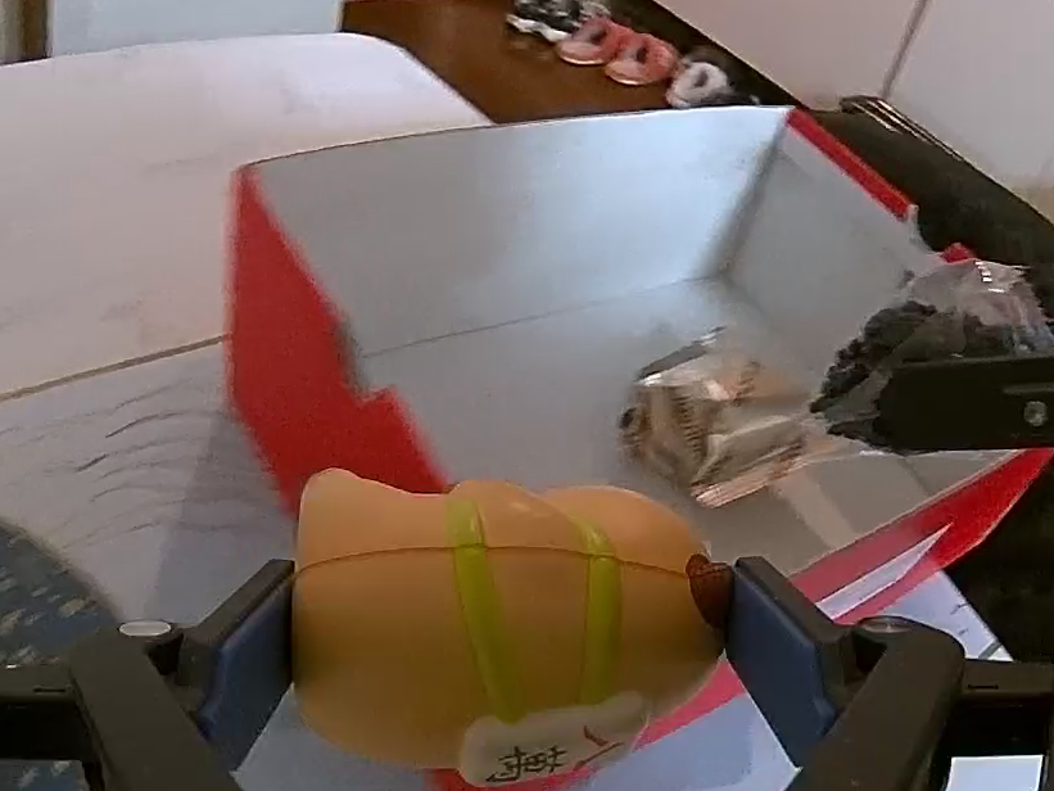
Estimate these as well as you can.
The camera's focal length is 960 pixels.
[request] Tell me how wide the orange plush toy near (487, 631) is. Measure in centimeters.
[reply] I'd estimate 6.2cm.
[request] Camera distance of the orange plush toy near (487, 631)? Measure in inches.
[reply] It's about 5.0in away.
